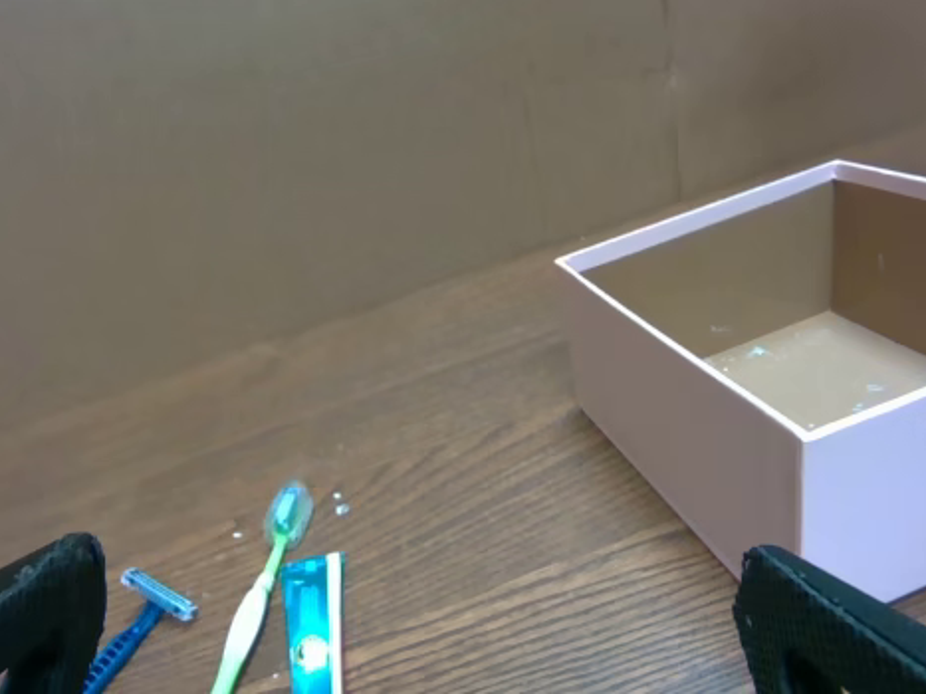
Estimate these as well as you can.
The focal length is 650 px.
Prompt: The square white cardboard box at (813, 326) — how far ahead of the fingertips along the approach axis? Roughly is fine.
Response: 30 centimeters

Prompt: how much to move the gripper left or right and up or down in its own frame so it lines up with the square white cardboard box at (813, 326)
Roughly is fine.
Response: right 25 centimeters and down 10 centimeters

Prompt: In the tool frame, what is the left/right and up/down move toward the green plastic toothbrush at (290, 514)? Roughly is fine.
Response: left 8 centimeters and down 19 centimeters

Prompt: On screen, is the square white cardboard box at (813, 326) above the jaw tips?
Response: yes

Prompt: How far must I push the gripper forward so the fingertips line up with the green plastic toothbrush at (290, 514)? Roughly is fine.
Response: 22 centimeters

